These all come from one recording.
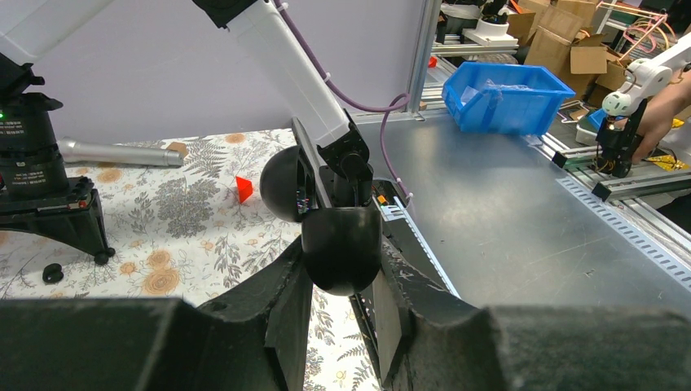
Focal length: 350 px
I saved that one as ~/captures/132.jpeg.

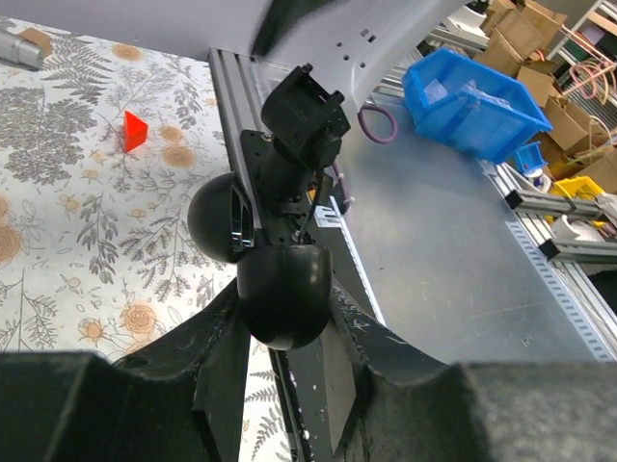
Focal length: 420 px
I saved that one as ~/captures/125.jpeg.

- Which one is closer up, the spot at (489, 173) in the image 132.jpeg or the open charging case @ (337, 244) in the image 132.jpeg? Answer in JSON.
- {"estimate": "open charging case @ (337, 244) in the image 132.jpeg"}
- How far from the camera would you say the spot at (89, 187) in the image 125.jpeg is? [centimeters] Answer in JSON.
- {"estimate_cm": 41.6}
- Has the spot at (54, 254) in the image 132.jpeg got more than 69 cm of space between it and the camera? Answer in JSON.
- {"estimate": false}
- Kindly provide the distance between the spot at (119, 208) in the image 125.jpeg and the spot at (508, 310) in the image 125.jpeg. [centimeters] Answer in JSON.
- {"estimate_cm": 50.5}
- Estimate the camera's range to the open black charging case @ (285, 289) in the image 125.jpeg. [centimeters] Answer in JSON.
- {"estimate_cm": 9.5}
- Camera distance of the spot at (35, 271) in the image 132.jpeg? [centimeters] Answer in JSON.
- {"estimate_cm": 45.7}
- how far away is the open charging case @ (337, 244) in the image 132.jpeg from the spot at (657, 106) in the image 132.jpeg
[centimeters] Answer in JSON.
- {"estimate_cm": 79.5}
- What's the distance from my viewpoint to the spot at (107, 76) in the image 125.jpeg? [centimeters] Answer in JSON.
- {"estimate_cm": 53.5}
